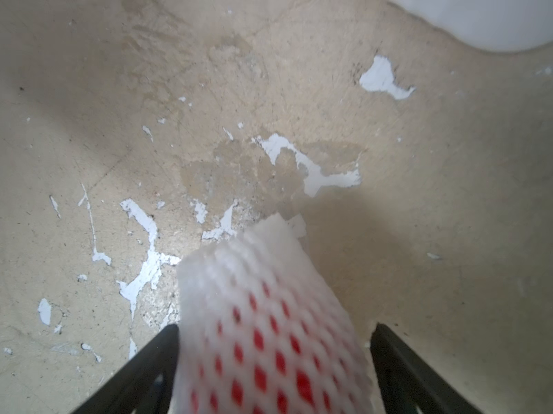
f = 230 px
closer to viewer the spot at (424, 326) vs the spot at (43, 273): spot at (424, 326)
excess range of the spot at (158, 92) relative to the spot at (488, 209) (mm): 34
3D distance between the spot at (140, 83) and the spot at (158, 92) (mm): 16
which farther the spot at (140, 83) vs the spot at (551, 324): spot at (140, 83)
